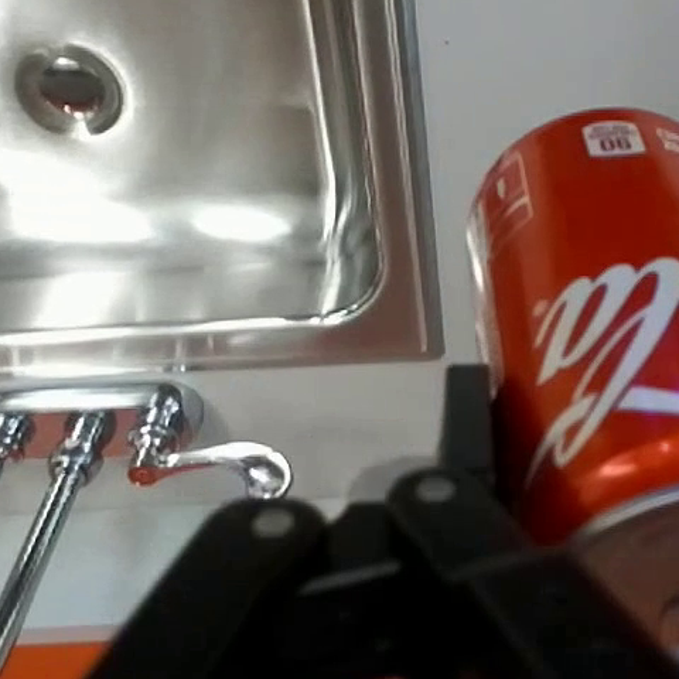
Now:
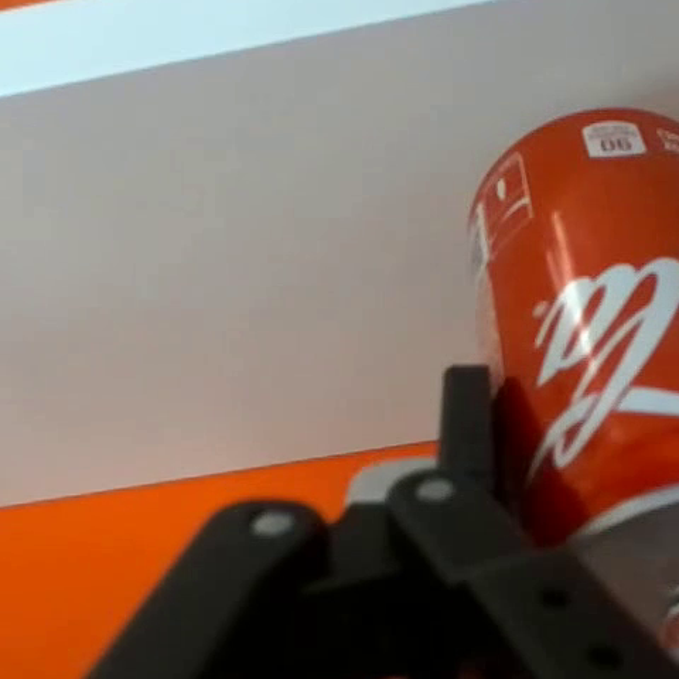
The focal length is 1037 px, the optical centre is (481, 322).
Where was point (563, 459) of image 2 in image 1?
moved
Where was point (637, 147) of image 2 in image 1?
moved
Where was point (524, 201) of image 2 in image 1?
moved
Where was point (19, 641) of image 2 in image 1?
out of view
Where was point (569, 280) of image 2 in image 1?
moved
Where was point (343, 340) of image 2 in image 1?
out of view
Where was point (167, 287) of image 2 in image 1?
out of view
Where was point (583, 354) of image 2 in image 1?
moved
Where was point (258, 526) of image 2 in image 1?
on the gripper
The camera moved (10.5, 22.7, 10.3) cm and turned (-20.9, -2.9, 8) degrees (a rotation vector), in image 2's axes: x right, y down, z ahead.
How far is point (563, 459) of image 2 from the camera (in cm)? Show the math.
Same point in image 1: it moved, so can't triangulate
Depth ~ 14.0 cm
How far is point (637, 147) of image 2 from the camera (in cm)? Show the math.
Same point in image 1: it moved, so can't triangulate
Depth ~ 19.1 cm
